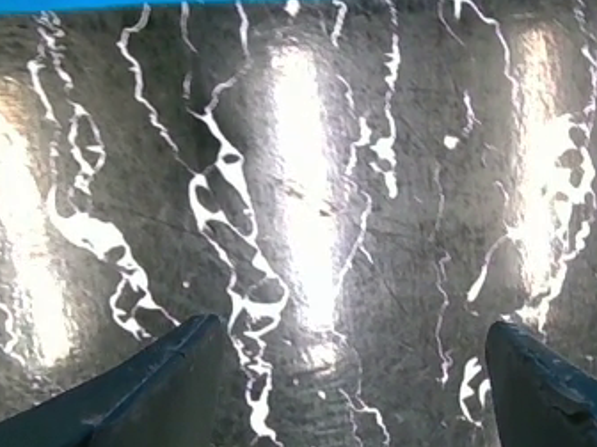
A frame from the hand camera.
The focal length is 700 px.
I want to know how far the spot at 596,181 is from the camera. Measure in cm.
32.6
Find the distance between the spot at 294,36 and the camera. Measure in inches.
11.1
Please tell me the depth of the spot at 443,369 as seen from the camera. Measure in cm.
33.8
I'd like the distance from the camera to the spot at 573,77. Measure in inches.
12.1
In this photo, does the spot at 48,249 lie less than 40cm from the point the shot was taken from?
yes
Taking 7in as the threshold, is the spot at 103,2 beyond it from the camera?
yes
